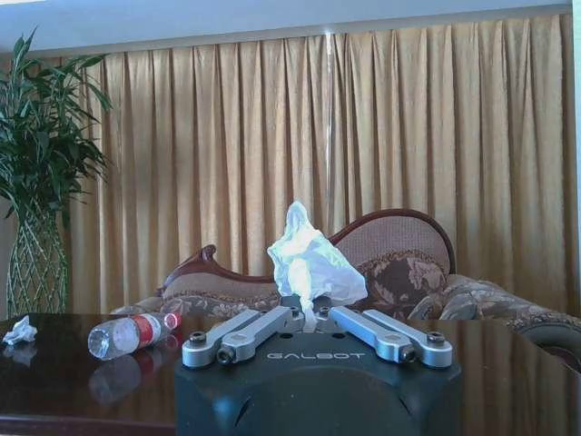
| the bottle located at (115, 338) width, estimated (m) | 0.059 |
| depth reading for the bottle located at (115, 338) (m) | 0.592 |
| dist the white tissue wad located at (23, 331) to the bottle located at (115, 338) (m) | 0.266 |
